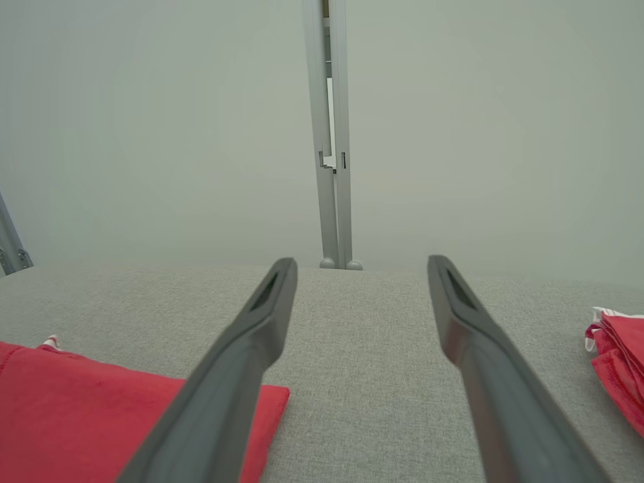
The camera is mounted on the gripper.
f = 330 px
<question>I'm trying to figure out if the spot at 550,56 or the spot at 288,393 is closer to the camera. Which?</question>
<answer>The spot at 288,393</answer>
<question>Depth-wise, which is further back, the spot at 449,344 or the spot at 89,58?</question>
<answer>The spot at 89,58</answer>
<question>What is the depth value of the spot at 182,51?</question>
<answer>74.4 cm</answer>
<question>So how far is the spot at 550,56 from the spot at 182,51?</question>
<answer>75.3 cm</answer>
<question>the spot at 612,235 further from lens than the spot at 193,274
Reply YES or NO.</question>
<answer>YES</answer>
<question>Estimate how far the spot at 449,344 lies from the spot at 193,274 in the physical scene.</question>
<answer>50.5 cm</answer>
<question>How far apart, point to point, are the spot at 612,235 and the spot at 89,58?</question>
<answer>125.3 cm</answer>
